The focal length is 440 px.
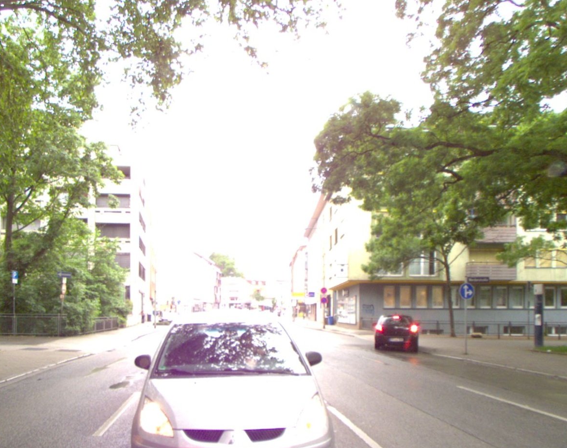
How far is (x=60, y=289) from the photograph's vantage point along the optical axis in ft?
77.7

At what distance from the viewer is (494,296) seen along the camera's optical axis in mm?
37622

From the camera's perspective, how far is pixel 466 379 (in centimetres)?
1130

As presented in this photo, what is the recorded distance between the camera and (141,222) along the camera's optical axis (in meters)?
51.8

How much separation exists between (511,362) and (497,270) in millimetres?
22997

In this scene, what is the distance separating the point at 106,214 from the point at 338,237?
23.5m

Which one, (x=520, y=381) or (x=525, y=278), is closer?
(x=520, y=381)

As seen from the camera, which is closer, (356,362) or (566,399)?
(566,399)

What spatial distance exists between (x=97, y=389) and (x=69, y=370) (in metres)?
3.58

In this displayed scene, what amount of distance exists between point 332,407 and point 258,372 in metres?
3.59

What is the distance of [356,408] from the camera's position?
23.4 feet

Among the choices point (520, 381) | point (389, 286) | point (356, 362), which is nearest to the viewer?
point (520, 381)

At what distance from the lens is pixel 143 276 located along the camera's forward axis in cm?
5311

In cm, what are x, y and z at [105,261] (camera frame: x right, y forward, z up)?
(-1391, 3262, -280)

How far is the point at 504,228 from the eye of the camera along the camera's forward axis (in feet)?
121

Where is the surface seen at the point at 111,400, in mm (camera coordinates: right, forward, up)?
(-3290, 7576, -3300)

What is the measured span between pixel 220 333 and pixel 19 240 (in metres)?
25.6

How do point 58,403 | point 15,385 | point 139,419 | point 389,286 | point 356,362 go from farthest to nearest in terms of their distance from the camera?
point 389,286, point 356,362, point 15,385, point 58,403, point 139,419

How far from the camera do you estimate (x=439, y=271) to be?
36.0 metres

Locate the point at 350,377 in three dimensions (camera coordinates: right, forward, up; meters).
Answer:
(1.57, 10.54, -3.72)

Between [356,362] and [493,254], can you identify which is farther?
[493,254]

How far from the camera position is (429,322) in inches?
1422

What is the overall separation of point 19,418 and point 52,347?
12713 mm
